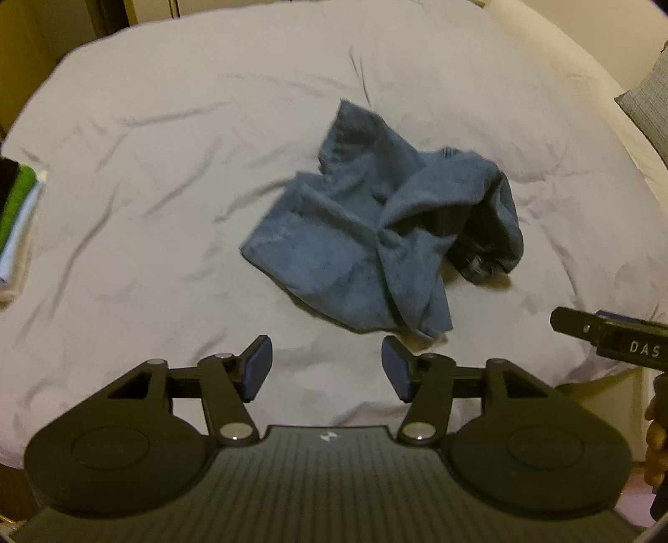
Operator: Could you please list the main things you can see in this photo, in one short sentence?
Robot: There is a crumpled blue-grey cloth item on a pale sheet, a stack of folded cloths, part of a patterned cushion, a black gripper, and part of another black device by a hand.
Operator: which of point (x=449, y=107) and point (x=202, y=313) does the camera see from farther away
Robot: Point (x=449, y=107)
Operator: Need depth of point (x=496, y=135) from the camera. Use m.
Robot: 0.511 m
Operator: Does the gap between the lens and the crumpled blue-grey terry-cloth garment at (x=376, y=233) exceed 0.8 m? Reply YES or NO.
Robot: NO
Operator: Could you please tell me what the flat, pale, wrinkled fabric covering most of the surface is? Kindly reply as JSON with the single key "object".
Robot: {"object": "bed sheet"}
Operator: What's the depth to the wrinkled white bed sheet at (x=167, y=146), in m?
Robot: 0.466 m
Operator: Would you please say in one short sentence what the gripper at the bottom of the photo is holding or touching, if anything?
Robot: The gripper's jaws are open and it is not holding anything.
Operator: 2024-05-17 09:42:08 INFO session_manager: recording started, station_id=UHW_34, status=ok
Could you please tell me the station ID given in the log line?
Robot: UHW_34
